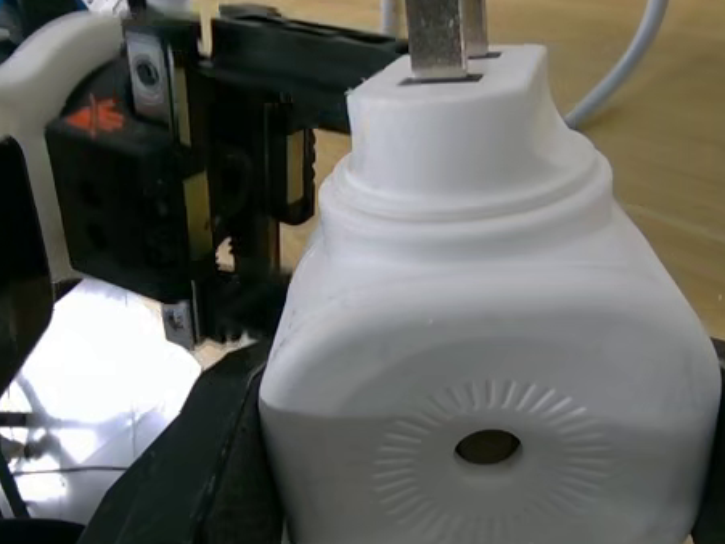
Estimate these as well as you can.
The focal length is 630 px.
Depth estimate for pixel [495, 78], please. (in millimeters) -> The depth is 72 mm.
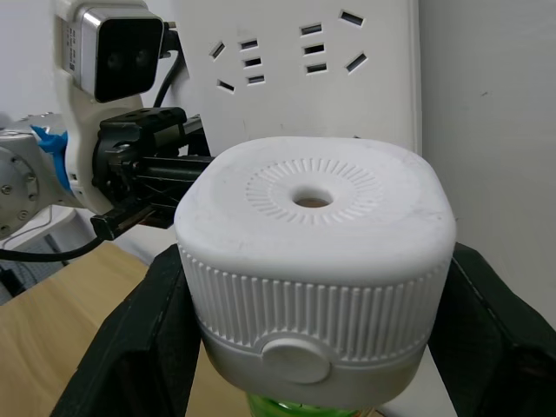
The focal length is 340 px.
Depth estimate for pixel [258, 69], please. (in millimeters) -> The depth is 127 mm.
